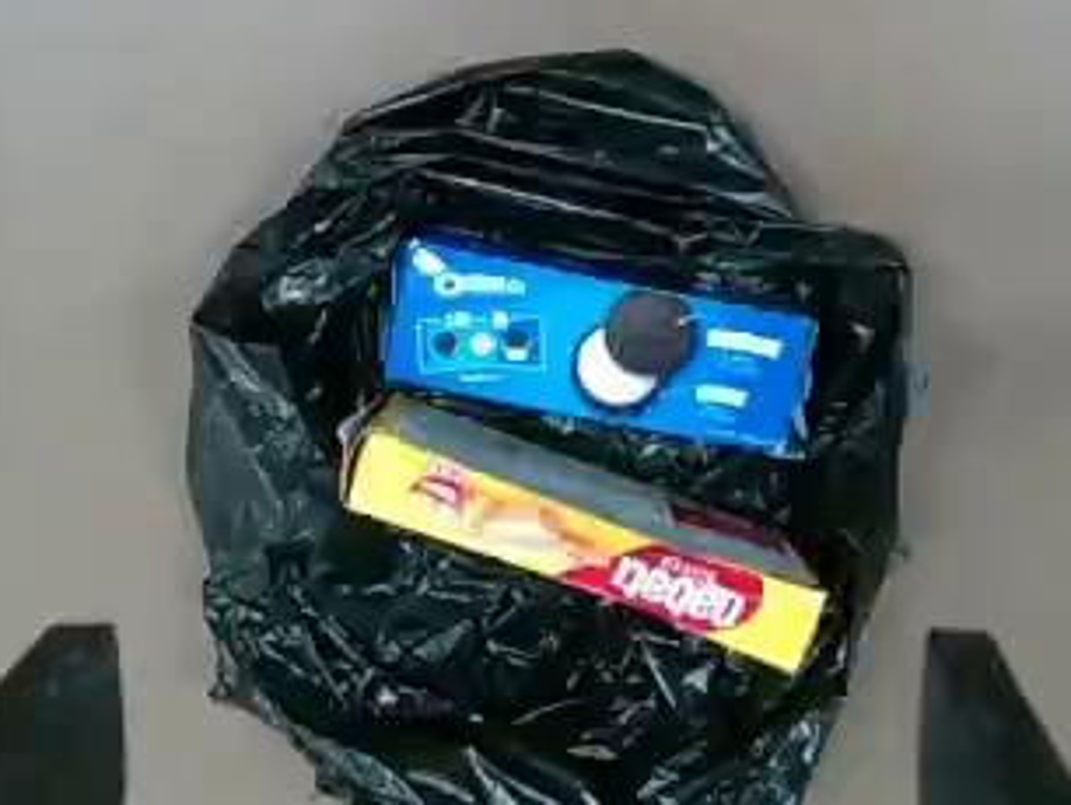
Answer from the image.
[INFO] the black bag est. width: 332 mm
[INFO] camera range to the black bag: 636 mm
